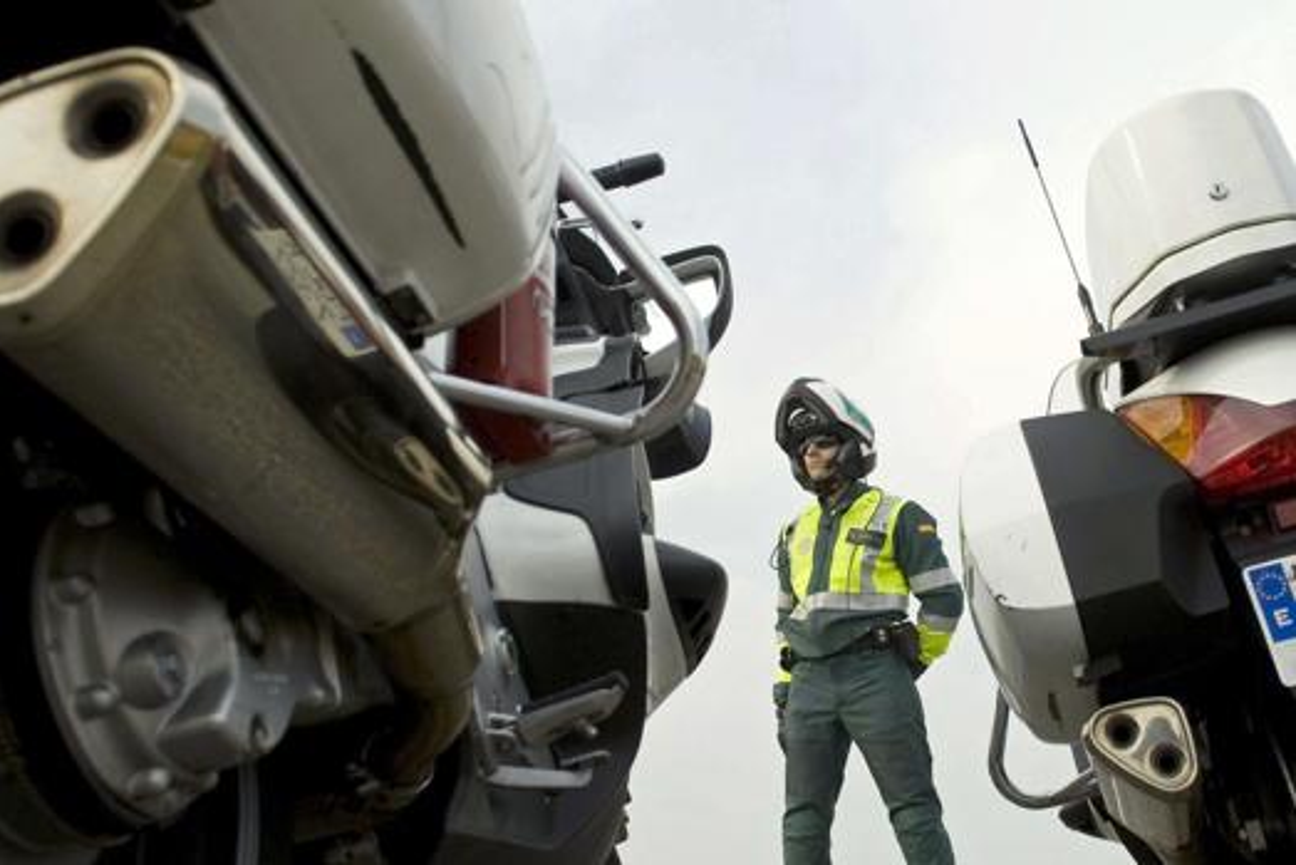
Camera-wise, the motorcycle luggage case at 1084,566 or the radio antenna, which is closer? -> the motorcycle luggage case
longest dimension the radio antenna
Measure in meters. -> 0.34 m
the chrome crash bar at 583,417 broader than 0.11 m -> yes
